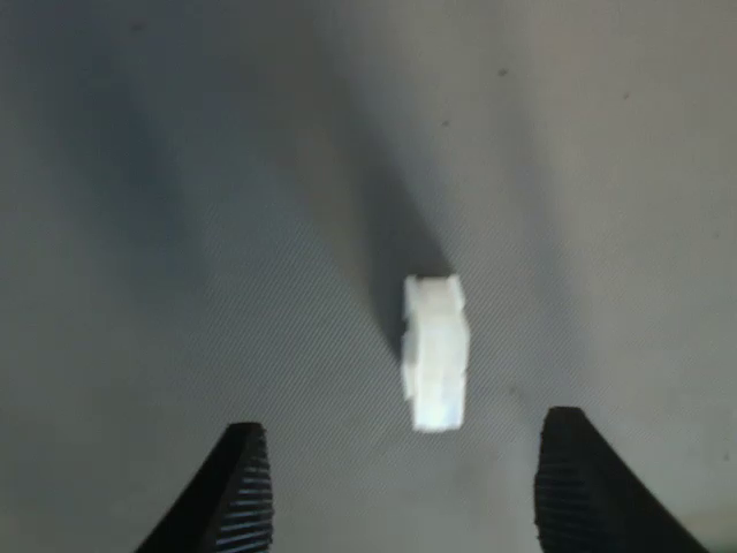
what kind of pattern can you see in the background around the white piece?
fine diagonal lines
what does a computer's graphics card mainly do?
it mainly works out and draws the images that get shown on the screen.
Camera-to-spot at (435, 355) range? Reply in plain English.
0.140 m.
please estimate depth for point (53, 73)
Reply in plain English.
That's 0.137 m.
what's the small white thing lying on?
a flat grey surface
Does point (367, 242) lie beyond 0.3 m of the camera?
no
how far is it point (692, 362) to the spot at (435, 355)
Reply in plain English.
Roughly 0.070 m.
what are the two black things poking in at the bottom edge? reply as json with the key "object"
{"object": "gripper fingers"}
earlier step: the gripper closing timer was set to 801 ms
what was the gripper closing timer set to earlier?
it was set to 801 ms.
